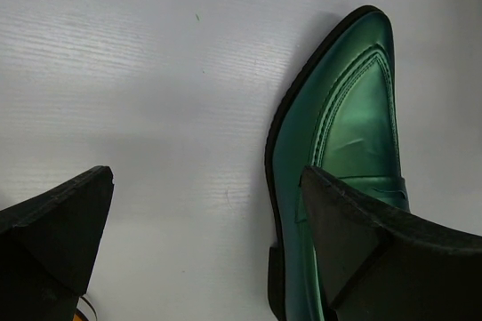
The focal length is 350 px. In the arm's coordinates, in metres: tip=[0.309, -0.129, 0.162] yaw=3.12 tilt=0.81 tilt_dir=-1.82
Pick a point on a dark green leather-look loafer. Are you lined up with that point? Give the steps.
Dark green leather-look loafer: at (334, 124)
Spot straight below the gripper: (171, 135)
Gap right in the picture ≈ 0.123 m
Gap up in the picture ≈ 0.010 m
Picture right, in the arm's axes = (cos(yaw), sin(yaw)) = (cos(3.12), sin(3.12)) = (-1.000, 0.022)
Picture up, in the arm's axes = (-sin(yaw), cos(yaw)) = (-0.022, -1.000)
Move = gap right × picture right + gap up × picture up = 0.123 × (-1.000, 0.022) + 0.010 × (-0.022, -1.000) = (-0.123, -0.007) m
Goal = tip + move = (0.309, -0.129) + (-0.123, -0.007) = (0.186, -0.136) m
Distance to move = √((-0.123)² + (-0.007)²) = 0.123 m
Lined up (within 0.02 m)? 0.123 ≥ 0.02, so no
